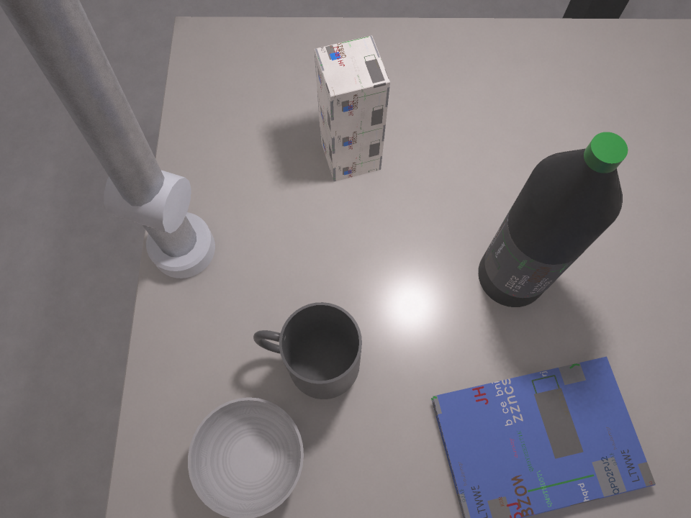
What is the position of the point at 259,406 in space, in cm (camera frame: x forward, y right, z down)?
(69.0, -9.9, 17.0)

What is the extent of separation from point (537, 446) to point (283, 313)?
34.1 cm

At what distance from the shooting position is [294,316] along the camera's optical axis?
0.653 metres

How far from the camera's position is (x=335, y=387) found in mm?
659

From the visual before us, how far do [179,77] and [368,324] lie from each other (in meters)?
0.470

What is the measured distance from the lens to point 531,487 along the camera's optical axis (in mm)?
674

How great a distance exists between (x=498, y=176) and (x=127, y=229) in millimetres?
1314

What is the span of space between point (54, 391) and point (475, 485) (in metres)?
1.356

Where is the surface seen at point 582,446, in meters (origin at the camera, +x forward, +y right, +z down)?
(0.690, 0.272, 0.215)

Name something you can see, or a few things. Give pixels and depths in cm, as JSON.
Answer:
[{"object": "bowl", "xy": [245, 457], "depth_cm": 69.8}, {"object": "bottle", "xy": [554, 221], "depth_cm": 55.0}]

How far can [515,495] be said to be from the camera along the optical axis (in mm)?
671

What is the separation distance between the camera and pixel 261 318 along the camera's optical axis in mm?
762

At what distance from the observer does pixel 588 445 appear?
690mm

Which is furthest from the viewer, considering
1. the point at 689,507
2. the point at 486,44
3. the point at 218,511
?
the point at 486,44

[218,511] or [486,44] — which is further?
[486,44]

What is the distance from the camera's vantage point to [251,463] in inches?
27.38

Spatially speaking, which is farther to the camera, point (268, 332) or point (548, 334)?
point (548, 334)

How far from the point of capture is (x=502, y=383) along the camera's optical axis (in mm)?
716
